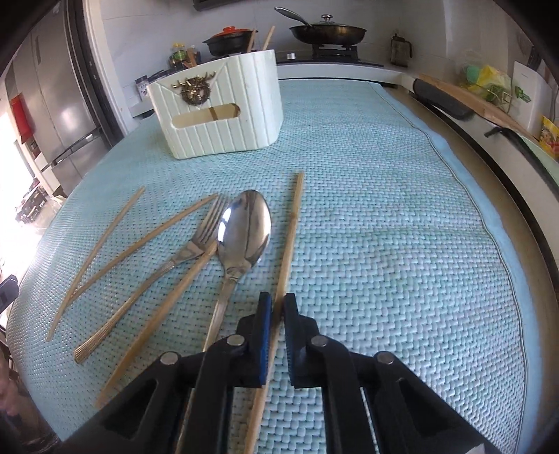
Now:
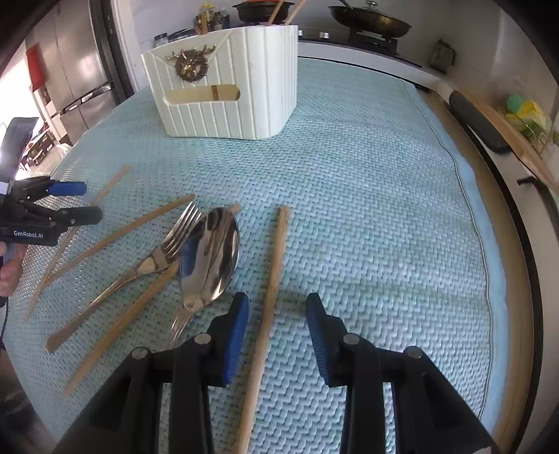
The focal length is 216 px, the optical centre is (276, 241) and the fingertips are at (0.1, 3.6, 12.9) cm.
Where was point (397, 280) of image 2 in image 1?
[403, 225]
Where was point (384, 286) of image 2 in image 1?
[394, 230]
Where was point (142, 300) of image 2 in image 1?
[182, 284]
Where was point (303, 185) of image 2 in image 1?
[307, 173]
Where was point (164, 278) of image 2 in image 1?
[203, 260]
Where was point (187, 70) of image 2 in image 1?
[193, 94]
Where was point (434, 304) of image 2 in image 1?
[440, 236]
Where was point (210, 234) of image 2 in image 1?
[245, 211]
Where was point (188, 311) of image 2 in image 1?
[231, 281]
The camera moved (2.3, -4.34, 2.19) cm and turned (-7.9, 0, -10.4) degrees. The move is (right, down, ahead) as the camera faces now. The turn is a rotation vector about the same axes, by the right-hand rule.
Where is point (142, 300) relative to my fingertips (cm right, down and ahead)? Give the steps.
Same point in image 1: (182, 284)
Lens distortion: too large to triangulate
Depth by eye: about 12.6 cm
Right of the camera: about -9.3 cm
Down from the camera: about 4.1 cm
From the fingertips = (right, down, depth) - fingertips = (-9.3, 4.1, 12.6) - (0.1, 3.6, 12.9) = (-9.4, 0.5, -0.3) cm
Between the fingers? no
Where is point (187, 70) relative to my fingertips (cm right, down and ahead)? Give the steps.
Same point in image 1: (193, 94)
Lens distortion: too large to triangulate
Depth by eye: about 14.3 cm
Right of the camera: about -8.5 cm
Down from the camera: about -16.4 cm
From the fingertips = (right, down, depth) - fingertips = (-8.5, -16.4, 14.3) - (0.1, 3.6, 12.9) = (-8.6, -20.0, 1.4) cm
Between the fingers? no
